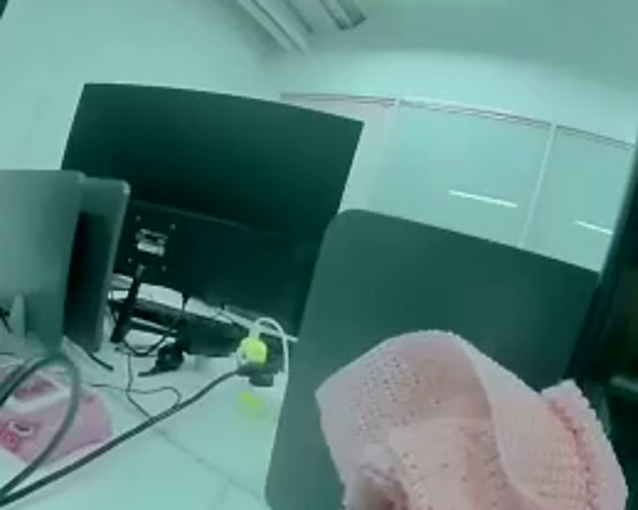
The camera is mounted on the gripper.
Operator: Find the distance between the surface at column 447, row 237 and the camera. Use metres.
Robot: approx. 0.207 m
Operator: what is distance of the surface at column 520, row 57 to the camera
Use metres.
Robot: approx. 2.412 m
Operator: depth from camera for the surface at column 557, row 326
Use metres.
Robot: approx. 0.164 m
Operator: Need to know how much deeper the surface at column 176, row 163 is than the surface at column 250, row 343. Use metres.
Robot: approx. 0.171 m
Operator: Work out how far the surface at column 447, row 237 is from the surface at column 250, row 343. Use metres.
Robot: approx. 0.387 m
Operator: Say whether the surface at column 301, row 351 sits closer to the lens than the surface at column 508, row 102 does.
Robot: yes
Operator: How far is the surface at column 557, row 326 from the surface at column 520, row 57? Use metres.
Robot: approx. 2.990 m
